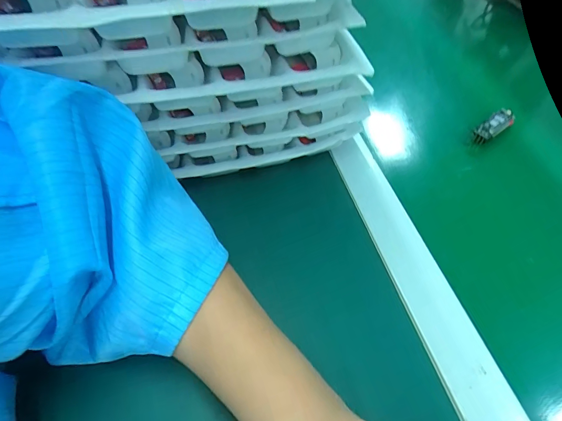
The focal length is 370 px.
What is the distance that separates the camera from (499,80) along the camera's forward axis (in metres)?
0.738

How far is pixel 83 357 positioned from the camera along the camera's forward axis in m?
0.226

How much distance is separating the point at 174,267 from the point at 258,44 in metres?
0.147

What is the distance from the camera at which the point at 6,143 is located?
0.564 ft

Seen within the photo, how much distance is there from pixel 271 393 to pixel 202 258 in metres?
0.079

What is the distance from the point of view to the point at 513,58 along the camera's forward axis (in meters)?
0.702

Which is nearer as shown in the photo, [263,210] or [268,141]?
[268,141]

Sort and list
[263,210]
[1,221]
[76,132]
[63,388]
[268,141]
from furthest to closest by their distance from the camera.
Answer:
1. [263,210]
2. [268,141]
3. [63,388]
4. [76,132]
5. [1,221]

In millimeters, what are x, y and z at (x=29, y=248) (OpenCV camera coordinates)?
(-115, 17, 167)

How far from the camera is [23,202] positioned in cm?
17.1

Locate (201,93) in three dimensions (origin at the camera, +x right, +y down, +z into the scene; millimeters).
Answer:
(-51, -76, 236)

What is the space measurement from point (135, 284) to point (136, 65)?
0.132 meters

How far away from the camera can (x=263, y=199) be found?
0.357m

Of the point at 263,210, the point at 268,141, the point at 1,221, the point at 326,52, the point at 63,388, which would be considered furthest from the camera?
the point at 263,210

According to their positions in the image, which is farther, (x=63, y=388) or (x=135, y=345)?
(x=63, y=388)

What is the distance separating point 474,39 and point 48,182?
2.681 feet

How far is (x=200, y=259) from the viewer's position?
20.4 centimetres

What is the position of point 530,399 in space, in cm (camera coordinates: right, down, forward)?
(60.0, 45.5, 87.9)

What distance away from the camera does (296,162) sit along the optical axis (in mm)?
339

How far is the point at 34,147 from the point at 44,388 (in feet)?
0.486

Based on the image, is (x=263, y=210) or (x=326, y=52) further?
(x=263, y=210)

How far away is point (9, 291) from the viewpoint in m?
0.155

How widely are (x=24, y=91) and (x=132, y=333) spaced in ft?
0.435
